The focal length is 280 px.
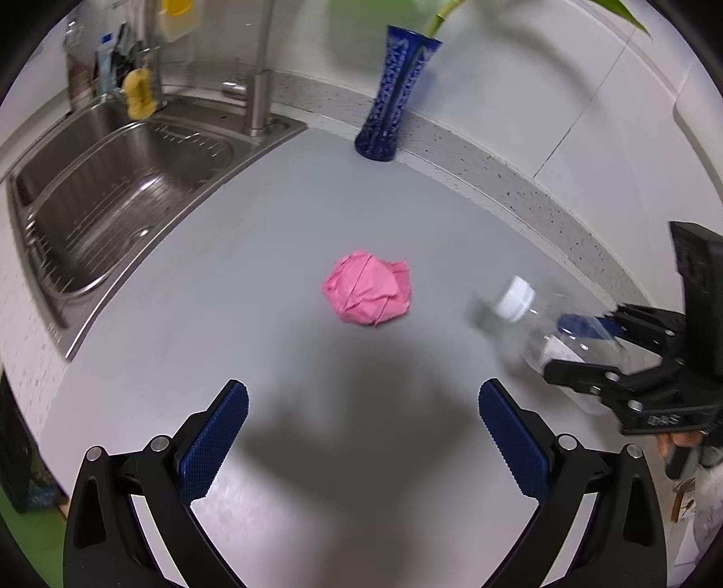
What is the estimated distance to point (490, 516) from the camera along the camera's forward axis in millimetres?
160

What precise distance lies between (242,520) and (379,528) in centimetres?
9.1

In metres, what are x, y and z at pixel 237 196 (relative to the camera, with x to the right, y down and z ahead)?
(-0.127, -0.109, 0.242)

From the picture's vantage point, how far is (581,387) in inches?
4.89

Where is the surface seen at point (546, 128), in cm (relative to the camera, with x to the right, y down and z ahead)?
(22.8, -22.2, 24.0)

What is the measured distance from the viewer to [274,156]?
28.4 cm

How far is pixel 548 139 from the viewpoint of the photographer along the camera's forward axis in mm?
248

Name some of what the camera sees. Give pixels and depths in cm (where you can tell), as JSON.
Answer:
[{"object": "crumpled pink paper ball", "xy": [368, 294], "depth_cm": 18.8}, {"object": "tall tap", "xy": [260, 104], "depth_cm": 26.7}, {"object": "smooth grey bench", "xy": [190, 317], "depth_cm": 17.9}, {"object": "blue patterned vase", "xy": [389, 113], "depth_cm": 26.5}, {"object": "stainless steel sink", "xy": [113, 190]}, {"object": "yellow sponge", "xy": [138, 93]}]

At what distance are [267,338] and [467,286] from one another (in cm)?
18.8

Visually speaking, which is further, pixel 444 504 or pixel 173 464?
pixel 444 504

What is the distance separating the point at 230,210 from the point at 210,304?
0.101m

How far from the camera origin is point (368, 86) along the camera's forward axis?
0.980 ft

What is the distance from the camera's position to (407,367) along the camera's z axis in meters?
0.206

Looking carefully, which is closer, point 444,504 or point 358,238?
point 444,504

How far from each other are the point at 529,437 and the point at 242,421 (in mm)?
106

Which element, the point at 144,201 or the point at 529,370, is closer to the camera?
the point at 529,370

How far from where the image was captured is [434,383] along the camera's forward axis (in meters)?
0.205

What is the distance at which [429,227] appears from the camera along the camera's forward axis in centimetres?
28.5
